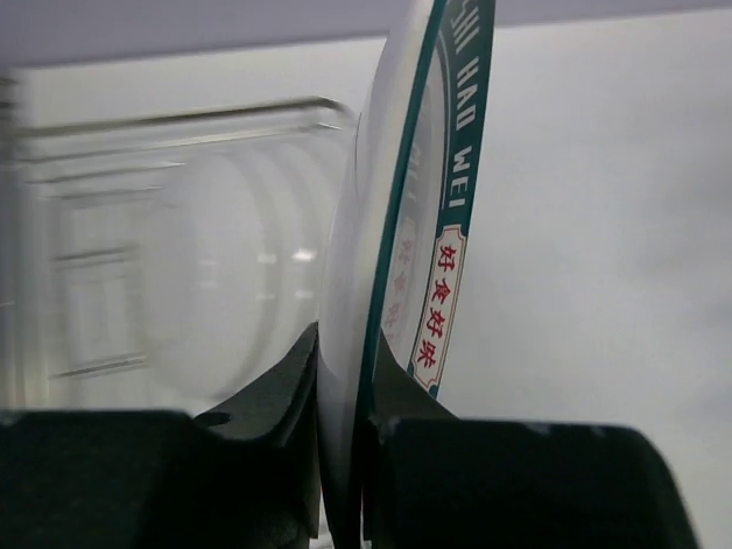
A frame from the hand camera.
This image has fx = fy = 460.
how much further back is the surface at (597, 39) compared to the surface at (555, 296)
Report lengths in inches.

about 3.6 inches

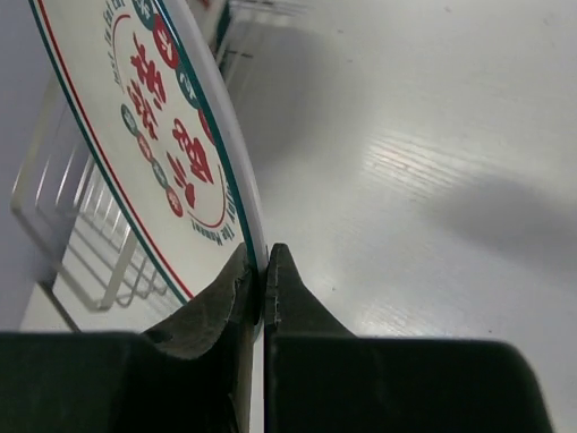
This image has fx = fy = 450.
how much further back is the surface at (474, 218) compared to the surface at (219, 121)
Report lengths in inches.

about 8.9 inches

